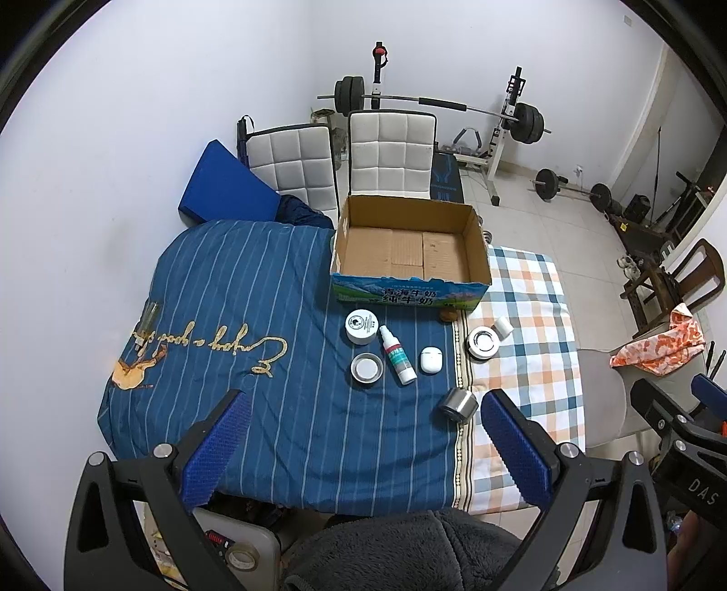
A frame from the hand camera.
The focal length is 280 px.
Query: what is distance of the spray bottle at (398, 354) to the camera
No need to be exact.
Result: approx. 54 cm
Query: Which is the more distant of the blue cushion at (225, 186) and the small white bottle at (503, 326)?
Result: the blue cushion
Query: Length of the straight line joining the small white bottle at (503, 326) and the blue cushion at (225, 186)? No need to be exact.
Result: approx. 95 cm
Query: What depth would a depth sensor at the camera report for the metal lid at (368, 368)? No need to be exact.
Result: approx. 54 cm
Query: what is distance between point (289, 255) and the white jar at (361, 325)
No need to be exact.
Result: approx. 28 cm
